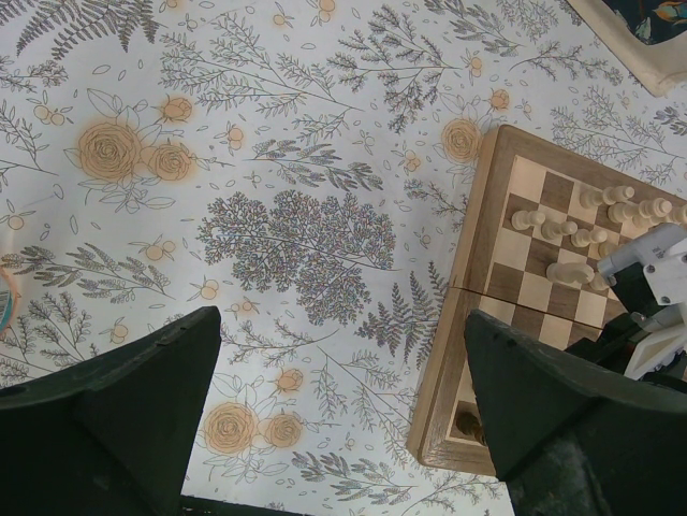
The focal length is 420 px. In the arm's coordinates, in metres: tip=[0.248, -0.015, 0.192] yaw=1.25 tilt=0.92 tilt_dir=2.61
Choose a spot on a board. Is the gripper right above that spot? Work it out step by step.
Board: pixel (471, 278)
Spot straight below the gripper: (280, 292)
Offset right in the picture ≈ 0.151 m
Offset up in the picture ≈ 0.011 m
Picture right, in the arm's axes = (cos(yaw), sin(yaw)) = (cos(1.25), sin(1.25)) = (0.315, 0.949)
Picture up, in the arm's axes = (-sin(yaw), cos(yaw)) = (-0.949, 0.315)
Move = offset right * picture right + offset up * picture up = 0.151 * (0.315, 0.949) + 0.011 * (-0.949, 0.315) = (0.037, 0.147) m
Goal = tip + move = (0.248, -0.015) + (0.037, 0.147) = (0.285, 0.132) m
Distance to move = sqrt(0.037^2 + 0.147^2) = 0.152 m
Lined up (within 0.02 m)? 0.152 >= 0.02, so no
